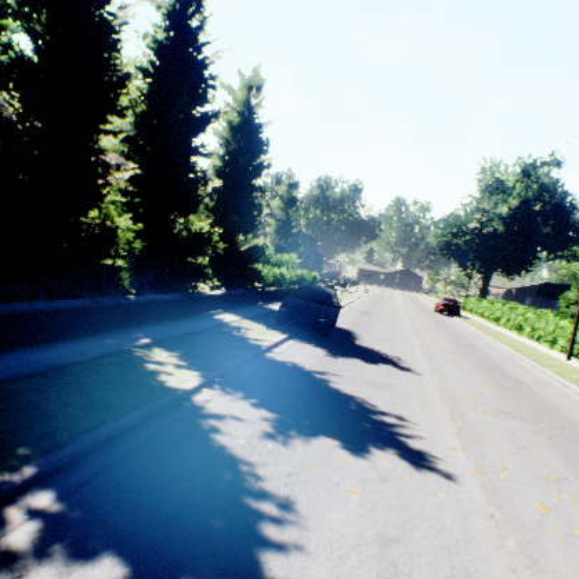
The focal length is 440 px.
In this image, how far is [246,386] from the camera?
8237mm

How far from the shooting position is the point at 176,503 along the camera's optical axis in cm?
409

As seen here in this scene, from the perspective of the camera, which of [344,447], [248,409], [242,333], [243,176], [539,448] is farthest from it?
[243,176]

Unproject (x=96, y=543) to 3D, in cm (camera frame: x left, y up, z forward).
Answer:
(151, -199, 337)

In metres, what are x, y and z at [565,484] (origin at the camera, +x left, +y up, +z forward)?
(-3.84, -2.72, 6.18)

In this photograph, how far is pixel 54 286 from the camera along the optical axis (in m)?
10.6

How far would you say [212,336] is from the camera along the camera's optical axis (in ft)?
38.8

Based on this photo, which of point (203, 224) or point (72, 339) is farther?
point (203, 224)

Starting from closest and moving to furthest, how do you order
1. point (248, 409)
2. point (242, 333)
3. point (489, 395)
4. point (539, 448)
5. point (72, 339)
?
point (248, 409)
point (539, 448)
point (72, 339)
point (489, 395)
point (242, 333)

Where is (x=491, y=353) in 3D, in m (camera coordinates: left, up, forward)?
(-8.76, -2.79, 19.42)

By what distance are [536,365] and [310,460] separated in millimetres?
14957

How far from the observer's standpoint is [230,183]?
20.1 m

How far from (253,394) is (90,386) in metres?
2.71

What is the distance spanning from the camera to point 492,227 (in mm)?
69994

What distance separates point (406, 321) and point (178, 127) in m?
19.4

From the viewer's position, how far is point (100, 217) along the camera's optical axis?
1128 cm

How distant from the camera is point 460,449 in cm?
682

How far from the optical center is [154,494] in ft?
13.7

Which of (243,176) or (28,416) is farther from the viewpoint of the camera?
(243,176)

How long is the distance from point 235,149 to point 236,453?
16999 millimetres

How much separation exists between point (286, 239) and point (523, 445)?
198 ft

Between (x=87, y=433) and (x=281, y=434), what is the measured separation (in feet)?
8.34

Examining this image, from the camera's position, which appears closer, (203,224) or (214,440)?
(214,440)
